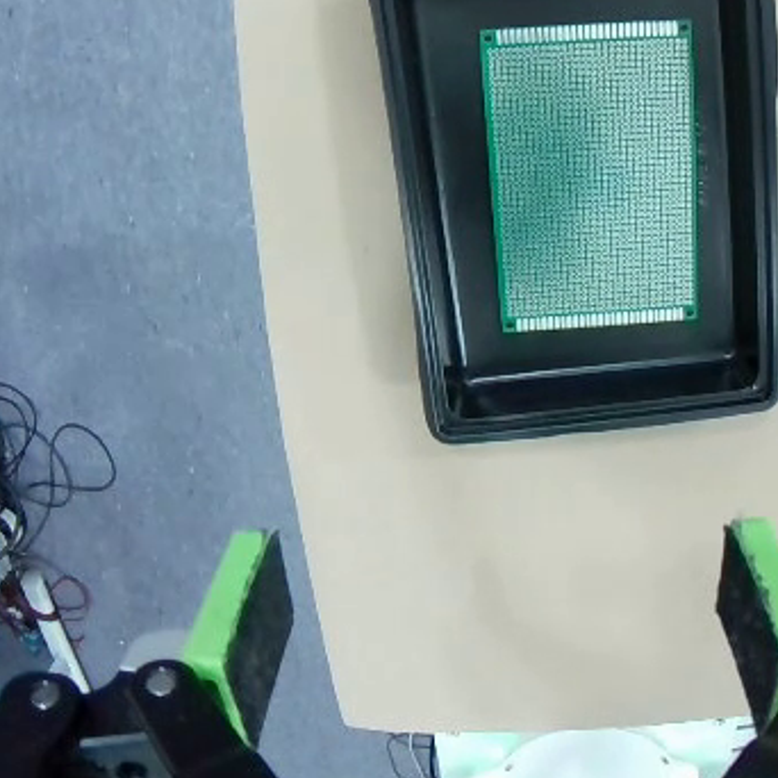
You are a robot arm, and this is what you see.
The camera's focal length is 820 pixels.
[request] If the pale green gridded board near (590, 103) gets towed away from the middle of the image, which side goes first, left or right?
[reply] Right
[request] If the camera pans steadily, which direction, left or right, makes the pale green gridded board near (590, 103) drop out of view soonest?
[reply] Left
